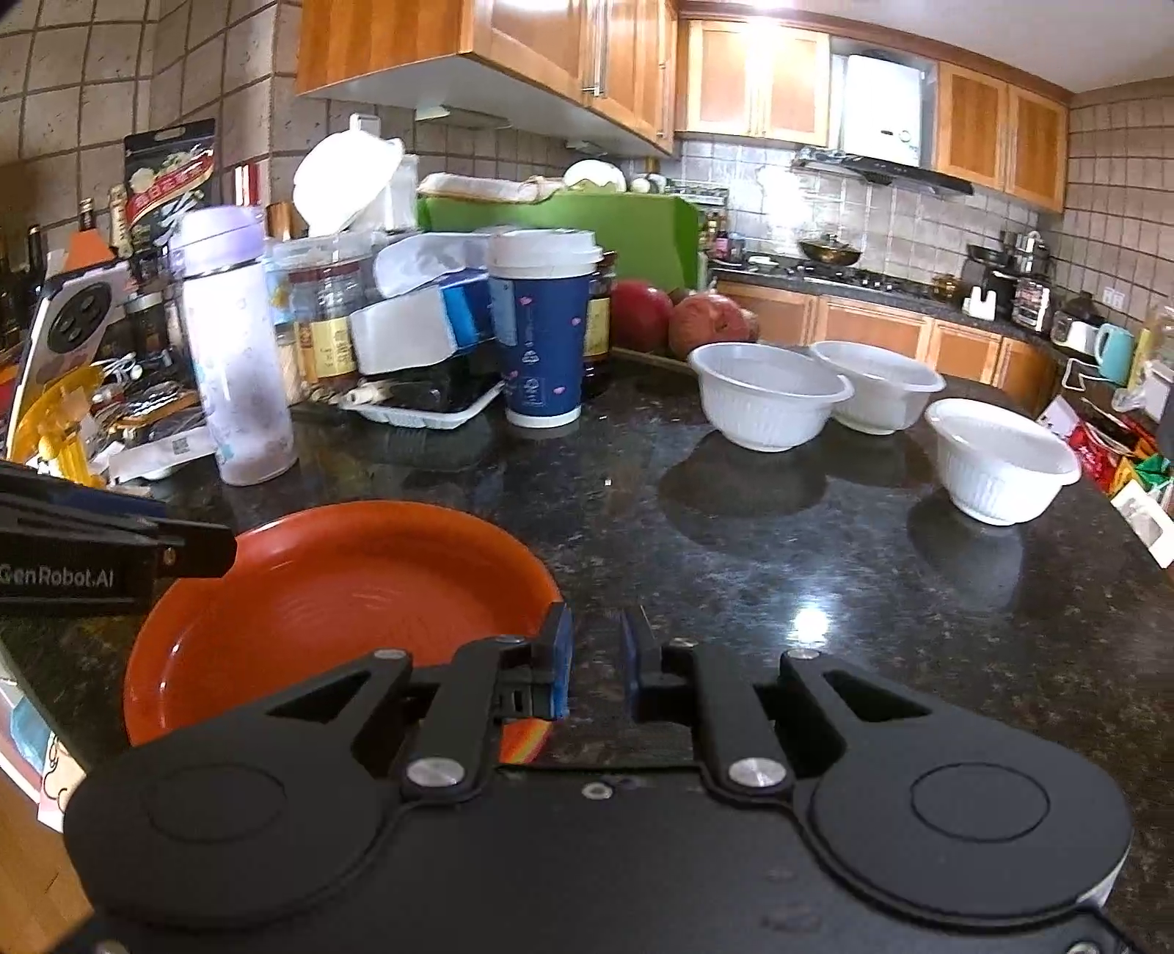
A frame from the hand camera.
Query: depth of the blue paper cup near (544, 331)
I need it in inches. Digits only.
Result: 16.0
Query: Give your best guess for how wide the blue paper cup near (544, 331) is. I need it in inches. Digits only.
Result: 2.9
